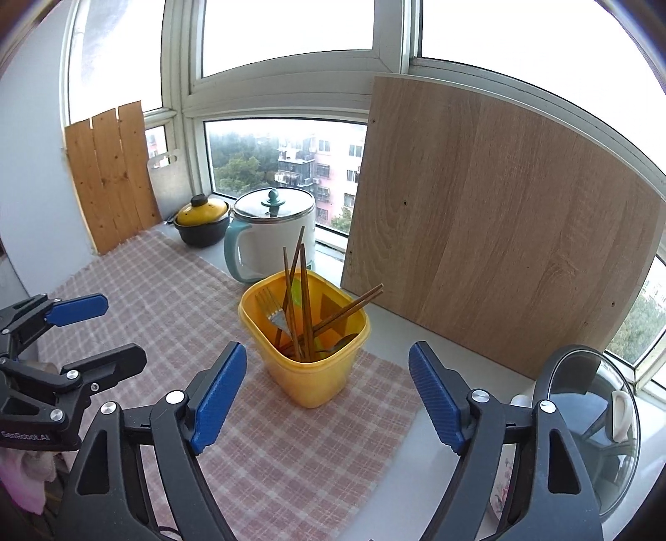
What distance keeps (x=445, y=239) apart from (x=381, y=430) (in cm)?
29.8

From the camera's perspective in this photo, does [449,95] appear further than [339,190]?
No

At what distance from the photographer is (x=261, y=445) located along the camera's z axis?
0.908 feet

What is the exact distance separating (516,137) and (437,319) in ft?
1.087

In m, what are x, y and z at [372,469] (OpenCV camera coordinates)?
(0.056, 0.243, 0.253)

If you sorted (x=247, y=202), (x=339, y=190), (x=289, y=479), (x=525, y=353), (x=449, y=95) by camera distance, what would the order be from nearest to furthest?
(x=289, y=479) → (x=449, y=95) → (x=525, y=353) → (x=247, y=202) → (x=339, y=190)

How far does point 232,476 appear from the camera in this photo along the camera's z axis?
0.234 metres

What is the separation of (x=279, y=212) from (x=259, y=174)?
0.329m

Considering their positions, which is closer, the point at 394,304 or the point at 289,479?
the point at 289,479

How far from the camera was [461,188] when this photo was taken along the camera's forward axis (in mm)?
322

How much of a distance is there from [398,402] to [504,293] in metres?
0.236

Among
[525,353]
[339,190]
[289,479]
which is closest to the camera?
[289,479]

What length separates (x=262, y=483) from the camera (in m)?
0.234

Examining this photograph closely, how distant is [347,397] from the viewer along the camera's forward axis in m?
0.341

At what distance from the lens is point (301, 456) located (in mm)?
268

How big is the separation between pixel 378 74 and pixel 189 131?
691mm

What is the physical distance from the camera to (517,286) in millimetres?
319

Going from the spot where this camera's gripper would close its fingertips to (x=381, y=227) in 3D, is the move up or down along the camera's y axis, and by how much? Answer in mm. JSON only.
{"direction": "up", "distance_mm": 120}

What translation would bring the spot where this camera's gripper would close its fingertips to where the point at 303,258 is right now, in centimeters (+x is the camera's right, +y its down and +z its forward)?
(-3.2, -5.9, 18.7)

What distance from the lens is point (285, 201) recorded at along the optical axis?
496mm

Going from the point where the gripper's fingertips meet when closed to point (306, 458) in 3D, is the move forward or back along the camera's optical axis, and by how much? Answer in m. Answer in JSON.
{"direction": "forward", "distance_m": 0.138}

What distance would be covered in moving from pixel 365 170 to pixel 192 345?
0.423m

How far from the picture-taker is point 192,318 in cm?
44.0

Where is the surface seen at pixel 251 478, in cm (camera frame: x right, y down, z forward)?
(-9.7, 25.4, 23.7)

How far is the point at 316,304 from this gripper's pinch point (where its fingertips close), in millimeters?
229

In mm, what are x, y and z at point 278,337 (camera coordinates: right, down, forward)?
(-71, 87, 352)
